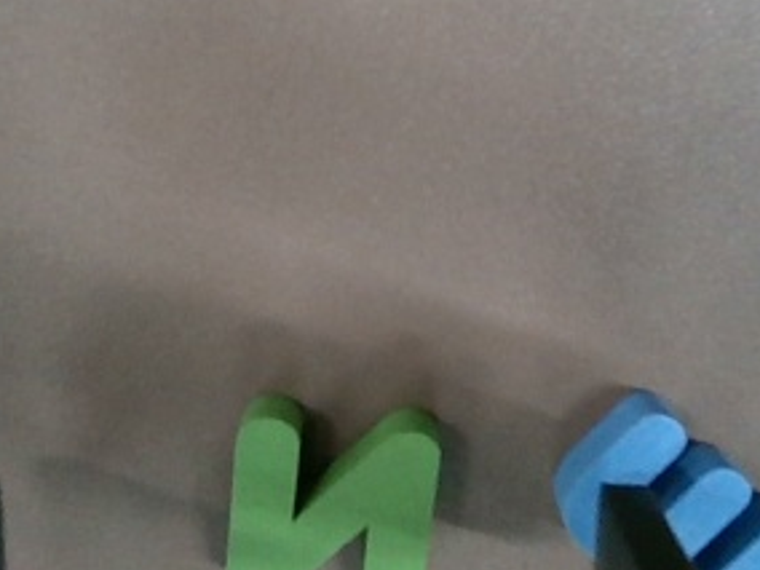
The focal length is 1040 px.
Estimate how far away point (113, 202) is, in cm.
14.8
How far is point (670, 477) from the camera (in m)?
0.155
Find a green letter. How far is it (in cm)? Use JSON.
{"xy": [375, 491], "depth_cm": 15.0}
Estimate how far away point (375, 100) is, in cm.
14.5
